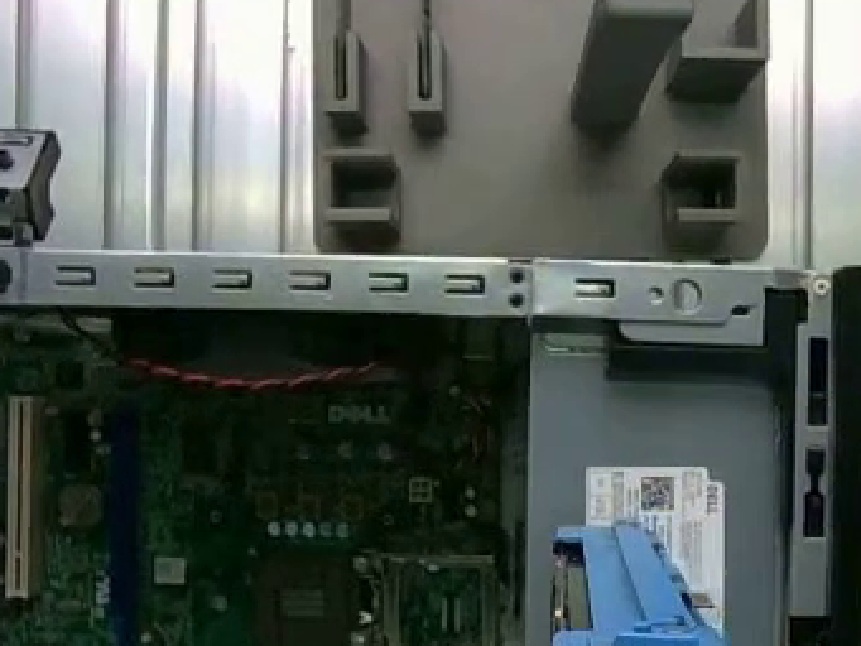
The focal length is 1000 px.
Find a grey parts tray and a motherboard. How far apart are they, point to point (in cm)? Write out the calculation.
Grey parts tray: at (561, 102), depth ≈ 45.4 cm
Motherboard: at (225, 614), depth ≈ 43.4 cm
Gap across the image ≈ 27.2 cm
Depth gap = 45.4 - 43.4 = 2.0 cm
Distance = √(gap across the image² + depth gap²) = √(27.2² + 2.0²) = 27.3 cm
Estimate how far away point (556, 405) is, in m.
0.304
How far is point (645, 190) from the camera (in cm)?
45.6
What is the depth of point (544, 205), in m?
0.453
